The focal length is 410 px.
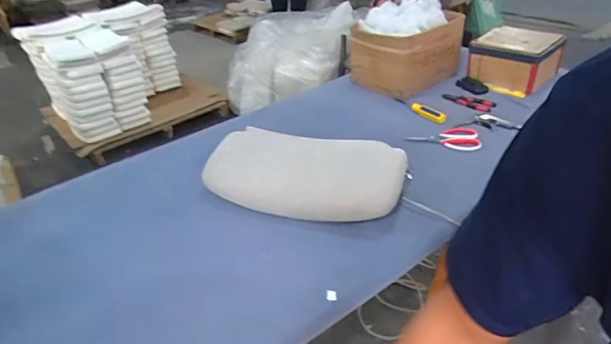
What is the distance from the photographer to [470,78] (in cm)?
128.5

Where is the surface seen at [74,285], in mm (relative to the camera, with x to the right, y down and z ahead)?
(-417, 204, 735)

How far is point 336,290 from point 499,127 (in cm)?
66.5

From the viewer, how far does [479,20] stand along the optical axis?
2436 mm

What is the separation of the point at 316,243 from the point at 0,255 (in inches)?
24.57

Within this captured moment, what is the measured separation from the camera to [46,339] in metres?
0.645

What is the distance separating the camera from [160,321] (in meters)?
0.677

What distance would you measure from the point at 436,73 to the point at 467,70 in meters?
0.106

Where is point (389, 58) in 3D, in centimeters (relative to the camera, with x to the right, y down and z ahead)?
(24.8, -33.6, 120.1)

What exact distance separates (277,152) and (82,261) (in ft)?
1.466

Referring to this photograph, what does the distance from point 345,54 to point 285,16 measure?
1.907 feet

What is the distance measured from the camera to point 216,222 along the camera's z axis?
853 mm

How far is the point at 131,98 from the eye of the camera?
2.708m

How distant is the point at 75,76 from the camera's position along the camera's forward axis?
2387 millimetres

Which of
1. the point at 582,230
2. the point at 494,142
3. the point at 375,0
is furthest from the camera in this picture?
the point at 375,0

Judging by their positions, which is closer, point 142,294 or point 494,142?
point 142,294

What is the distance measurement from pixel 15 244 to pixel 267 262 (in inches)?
20.77

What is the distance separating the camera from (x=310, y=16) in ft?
8.798

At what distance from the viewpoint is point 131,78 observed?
8.580 ft

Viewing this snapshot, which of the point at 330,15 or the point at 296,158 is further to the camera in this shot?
the point at 330,15

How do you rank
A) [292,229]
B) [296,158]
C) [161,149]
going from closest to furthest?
[292,229], [296,158], [161,149]

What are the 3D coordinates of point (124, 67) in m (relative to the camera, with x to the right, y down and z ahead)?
(-1.101, -0.632, 2.470)

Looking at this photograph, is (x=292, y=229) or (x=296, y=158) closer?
(x=292, y=229)
